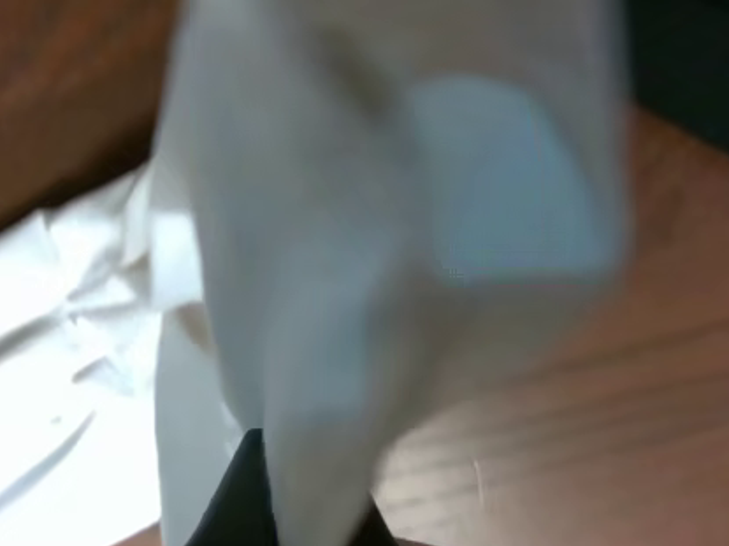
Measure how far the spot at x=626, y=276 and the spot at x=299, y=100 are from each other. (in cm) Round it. 17 cm
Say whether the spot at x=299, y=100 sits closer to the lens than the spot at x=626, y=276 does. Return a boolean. true
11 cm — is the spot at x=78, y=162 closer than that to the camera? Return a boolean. false
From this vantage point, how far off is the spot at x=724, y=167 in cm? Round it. 27 cm
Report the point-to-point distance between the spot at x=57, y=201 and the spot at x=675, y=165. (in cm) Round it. 28 cm
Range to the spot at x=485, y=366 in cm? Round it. 28 cm
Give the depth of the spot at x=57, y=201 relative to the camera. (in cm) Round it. 25 cm
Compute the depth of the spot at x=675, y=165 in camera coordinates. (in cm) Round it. 27 cm
